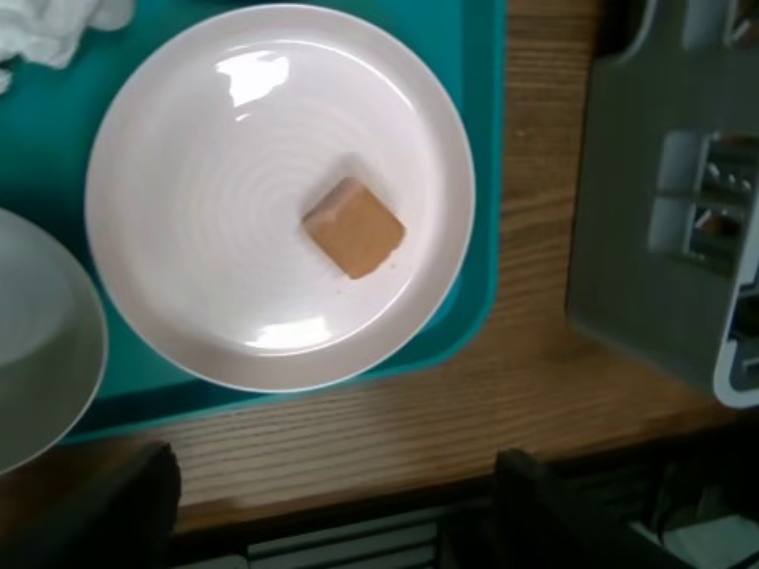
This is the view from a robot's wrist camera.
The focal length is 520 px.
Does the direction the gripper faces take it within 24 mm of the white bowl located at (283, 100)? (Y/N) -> N
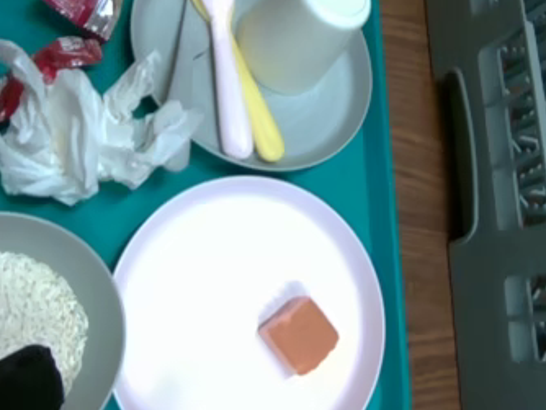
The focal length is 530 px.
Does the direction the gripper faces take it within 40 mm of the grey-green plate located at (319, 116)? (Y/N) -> N
